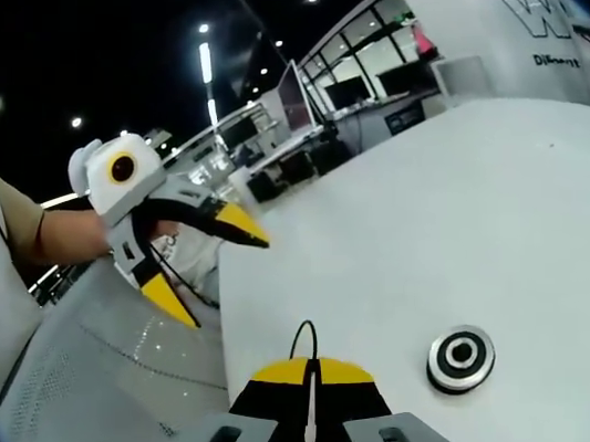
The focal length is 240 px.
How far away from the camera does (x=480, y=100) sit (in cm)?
66.0

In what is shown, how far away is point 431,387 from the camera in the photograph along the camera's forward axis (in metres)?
0.098

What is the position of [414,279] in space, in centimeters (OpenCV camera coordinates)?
(10.6, 5.0, 18.4)

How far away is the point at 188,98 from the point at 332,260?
4326mm

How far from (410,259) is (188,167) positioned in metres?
4.786

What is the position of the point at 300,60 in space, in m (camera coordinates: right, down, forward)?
(0.053, -3.318, 3.978)

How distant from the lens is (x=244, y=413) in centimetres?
5.1

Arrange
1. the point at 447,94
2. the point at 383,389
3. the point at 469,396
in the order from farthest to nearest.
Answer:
the point at 447,94
the point at 383,389
the point at 469,396

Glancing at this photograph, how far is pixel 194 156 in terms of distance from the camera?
14.155 ft

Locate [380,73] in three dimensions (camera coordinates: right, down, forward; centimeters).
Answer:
(117.6, -218.1, 274.3)

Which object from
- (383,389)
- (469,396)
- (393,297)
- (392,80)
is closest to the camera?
(469,396)

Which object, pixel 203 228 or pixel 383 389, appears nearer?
pixel 383 389

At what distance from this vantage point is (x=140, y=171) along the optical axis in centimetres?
17.2

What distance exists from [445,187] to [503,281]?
0.189 m

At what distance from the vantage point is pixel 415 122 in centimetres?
180.3

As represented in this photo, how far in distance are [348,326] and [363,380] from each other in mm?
113

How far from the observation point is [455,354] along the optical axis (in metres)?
0.093

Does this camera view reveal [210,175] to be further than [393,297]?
Yes

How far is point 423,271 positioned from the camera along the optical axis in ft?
0.608

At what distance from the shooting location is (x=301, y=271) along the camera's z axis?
28.6cm

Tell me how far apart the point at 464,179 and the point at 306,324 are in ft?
0.959

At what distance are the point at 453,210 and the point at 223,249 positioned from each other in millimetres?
466

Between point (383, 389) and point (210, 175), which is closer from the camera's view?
point (383, 389)
